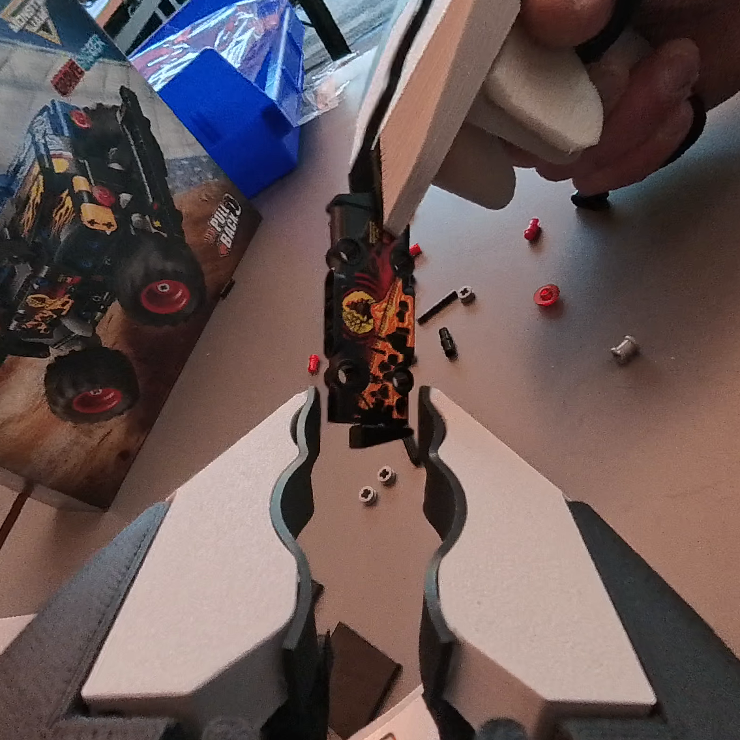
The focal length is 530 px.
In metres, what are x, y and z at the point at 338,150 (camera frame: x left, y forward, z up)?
(0.025, 0.449, 0.167)

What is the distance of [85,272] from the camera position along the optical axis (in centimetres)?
33.7

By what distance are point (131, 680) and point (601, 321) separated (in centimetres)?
20.9

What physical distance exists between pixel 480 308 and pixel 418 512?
0.348 feet

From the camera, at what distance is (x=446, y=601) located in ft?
0.232

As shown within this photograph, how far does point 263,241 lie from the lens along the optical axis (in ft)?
1.418

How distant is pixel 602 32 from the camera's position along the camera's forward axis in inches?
6.26

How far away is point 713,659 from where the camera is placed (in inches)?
2.44

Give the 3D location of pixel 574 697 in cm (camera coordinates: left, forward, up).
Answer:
(-2.5, 5.7, -3.9)

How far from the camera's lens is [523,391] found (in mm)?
218

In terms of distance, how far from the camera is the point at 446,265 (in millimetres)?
293

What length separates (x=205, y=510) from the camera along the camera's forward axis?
0.089 m

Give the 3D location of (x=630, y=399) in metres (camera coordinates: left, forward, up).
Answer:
(-0.095, 0.191, -0.013)

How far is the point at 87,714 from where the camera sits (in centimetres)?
5.6
